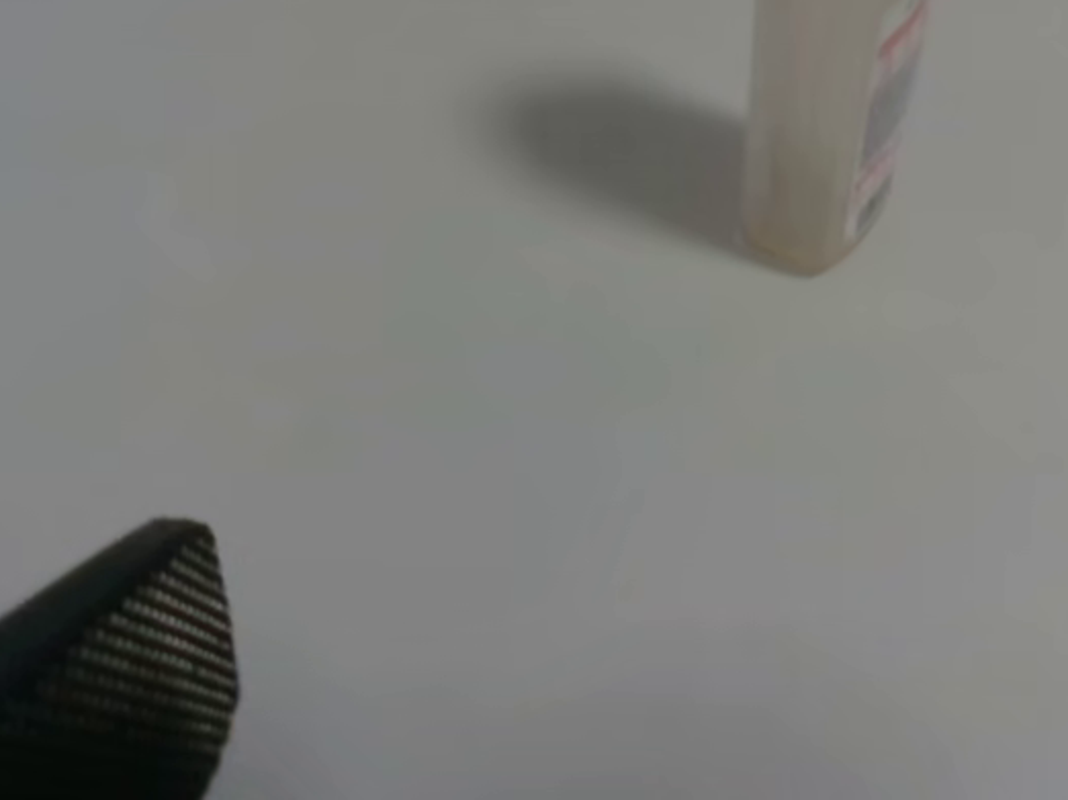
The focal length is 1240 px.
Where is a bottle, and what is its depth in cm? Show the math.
Pixel: (839, 64)
Edge pixels: (754, 22), (918, 57)
Apparent span = √((918 − 754)² + (57 − 22)²) = 168 px
Actual span ≈ 4.7 cm
Distance from the camera = focal length × actual span ÷ apparent span = 1240 × 4.7 ÷ 168 = 34.7 cm
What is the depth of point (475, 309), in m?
0.386
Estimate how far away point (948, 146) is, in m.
0.429
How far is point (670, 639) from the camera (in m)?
0.316
